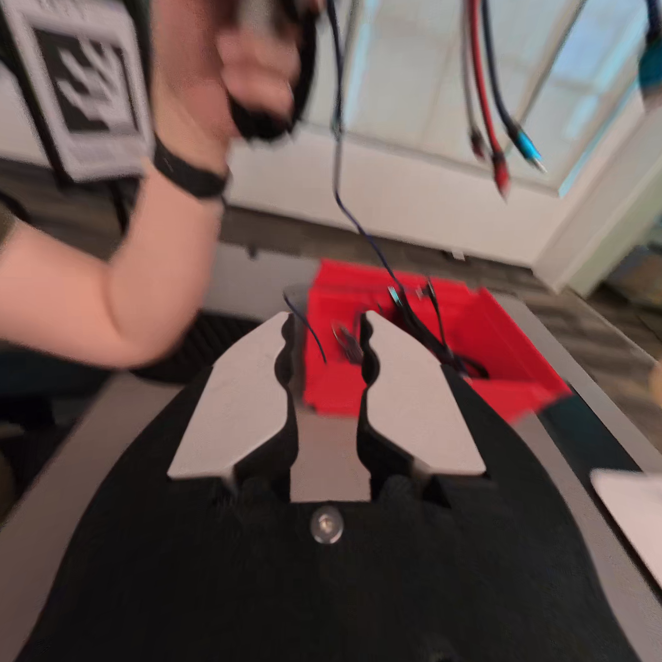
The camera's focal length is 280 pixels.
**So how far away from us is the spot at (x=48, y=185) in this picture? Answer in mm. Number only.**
2195

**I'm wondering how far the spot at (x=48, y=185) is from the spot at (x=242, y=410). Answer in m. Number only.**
3.277

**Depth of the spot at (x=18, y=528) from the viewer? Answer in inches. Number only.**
8.5

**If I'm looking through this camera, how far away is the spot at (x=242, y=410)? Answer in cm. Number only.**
7.7

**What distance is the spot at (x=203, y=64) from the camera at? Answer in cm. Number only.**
17.3

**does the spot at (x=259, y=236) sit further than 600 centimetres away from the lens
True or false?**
False.

